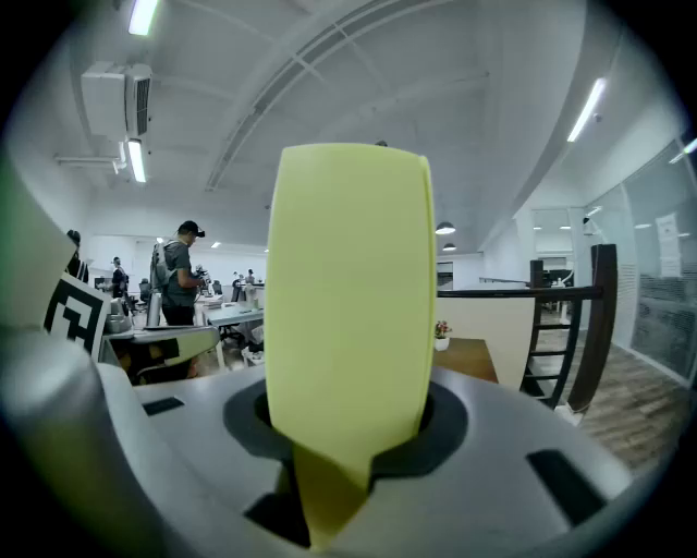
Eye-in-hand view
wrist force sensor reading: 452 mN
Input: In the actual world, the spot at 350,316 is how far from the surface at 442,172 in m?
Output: 4.14 meters
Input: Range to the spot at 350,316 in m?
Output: 0.06 meters
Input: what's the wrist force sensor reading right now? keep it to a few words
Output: 452 mN
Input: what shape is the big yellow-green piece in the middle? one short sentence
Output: it's a tall, roughly rectangular shape that tapers to a point at the bottom.
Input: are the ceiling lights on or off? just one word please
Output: on
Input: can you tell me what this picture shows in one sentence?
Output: it's a fisheye view of a bright office-like room with a tall yellow-green piece up close in the middle, desks and a few people in the background, and a glass wall on the right.
